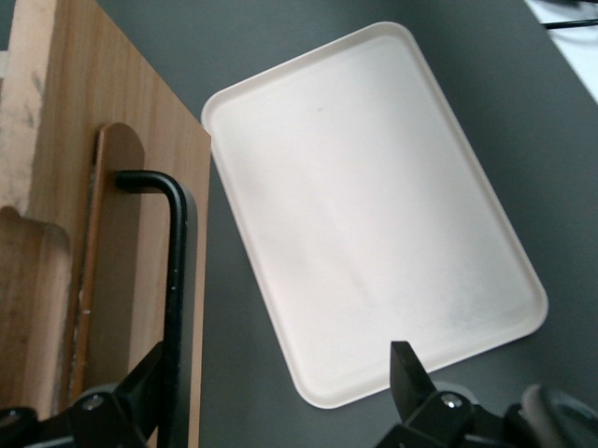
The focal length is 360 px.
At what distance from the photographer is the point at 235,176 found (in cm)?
43.2

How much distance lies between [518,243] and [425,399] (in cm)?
34.0

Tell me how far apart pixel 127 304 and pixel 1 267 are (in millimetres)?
51

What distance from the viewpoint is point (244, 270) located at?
41.5 cm

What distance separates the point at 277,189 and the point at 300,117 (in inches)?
3.66

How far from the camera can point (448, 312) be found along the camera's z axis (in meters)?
0.380

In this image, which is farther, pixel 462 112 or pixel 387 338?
pixel 462 112

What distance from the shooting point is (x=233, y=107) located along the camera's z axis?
1.469 ft

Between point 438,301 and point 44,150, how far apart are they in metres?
0.365

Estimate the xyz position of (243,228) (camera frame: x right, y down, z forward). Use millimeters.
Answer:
(-70, 4, 421)

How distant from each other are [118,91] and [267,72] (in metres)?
0.309

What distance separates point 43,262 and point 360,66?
1.328 feet

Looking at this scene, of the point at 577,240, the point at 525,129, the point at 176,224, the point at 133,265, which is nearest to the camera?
the point at 176,224

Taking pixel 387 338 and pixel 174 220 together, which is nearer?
pixel 174 220

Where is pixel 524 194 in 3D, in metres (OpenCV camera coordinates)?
(0.242, -0.033, 0.390)

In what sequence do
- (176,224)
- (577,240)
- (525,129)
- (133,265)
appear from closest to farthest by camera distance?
(176,224) → (133,265) → (577,240) → (525,129)

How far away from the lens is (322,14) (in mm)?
456

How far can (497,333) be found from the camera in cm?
37.0

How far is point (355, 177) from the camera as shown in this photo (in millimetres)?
415

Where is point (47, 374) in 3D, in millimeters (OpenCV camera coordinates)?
(-87, 51, 121)

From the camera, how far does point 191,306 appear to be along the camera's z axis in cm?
13.8

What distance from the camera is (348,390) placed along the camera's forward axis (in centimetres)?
37.8

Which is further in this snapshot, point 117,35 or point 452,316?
point 452,316
